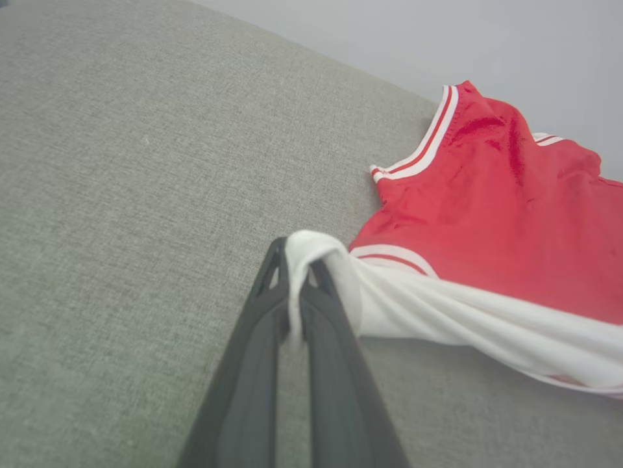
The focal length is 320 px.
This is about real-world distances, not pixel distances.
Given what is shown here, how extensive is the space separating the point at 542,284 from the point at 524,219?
0.06 m

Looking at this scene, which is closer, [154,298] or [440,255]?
[154,298]

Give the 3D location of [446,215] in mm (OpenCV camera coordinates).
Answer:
(93, -13, 219)

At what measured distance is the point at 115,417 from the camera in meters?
0.11

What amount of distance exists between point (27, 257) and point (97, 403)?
6.8 centimetres

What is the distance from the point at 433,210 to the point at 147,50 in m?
0.25

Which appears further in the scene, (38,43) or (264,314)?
(38,43)

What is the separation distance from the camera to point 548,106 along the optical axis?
496 millimetres

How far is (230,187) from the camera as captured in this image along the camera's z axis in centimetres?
17.6

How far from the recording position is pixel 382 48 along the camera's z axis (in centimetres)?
47.9

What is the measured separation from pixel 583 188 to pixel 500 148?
0.08 meters

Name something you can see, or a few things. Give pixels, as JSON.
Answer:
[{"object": "white sleeve", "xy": [475, 325]}]

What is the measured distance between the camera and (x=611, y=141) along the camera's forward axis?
514mm

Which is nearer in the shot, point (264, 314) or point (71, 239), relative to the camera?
point (264, 314)

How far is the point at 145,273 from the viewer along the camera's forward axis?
13.6 centimetres

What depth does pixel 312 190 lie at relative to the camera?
193 millimetres

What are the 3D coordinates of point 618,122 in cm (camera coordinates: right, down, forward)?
(49.4, -17.9, 49.0)

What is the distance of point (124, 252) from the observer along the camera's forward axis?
13.9 cm
